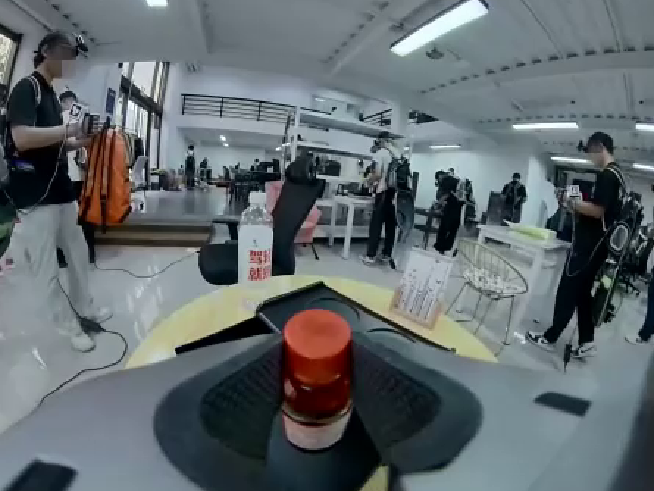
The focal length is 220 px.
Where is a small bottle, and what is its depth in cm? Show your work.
Location: (253, 221)
Endpoints: (255, 193), (255, 281)
Span in the image = 281 − 193 = 88 px
Physical span ≈ 16.1 cm
Distance = focal length × physical span ÷ span in the image = 220 × 16.1 ÷ 88 = 40.3 cm
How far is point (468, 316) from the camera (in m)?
1.65
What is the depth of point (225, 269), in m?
1.14
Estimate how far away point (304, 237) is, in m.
2.61
